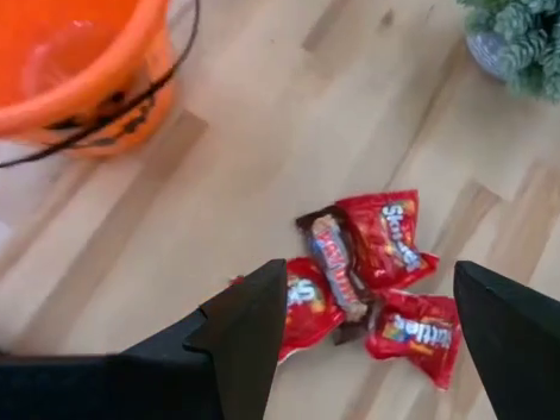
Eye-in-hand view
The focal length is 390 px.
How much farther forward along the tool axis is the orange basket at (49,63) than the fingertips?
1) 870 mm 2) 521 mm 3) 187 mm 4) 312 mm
3) 187 mm
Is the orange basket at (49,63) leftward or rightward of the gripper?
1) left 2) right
1) left
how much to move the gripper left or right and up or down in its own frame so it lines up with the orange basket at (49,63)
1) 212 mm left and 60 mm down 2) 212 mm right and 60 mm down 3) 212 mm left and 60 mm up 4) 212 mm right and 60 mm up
3) 212 mm left and 60 mm up
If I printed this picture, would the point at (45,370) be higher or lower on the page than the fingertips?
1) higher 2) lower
2) lower
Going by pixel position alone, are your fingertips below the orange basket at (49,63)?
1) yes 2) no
1) yes
